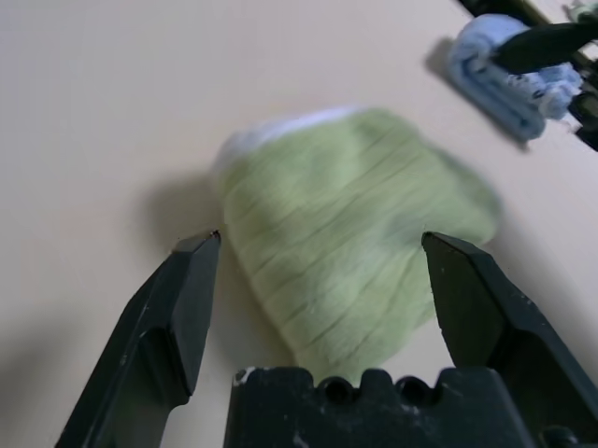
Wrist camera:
Query: dist pixel (50,50) to the smaller light blue folded towel at (509,79)?
Result: 41.2 centimeters
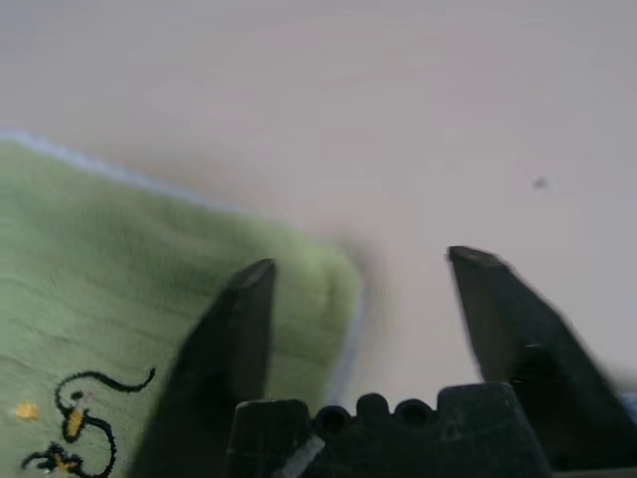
Query: dist the towel at (318,290) to pixel (308,393)?
Result: 4.1 centimeters
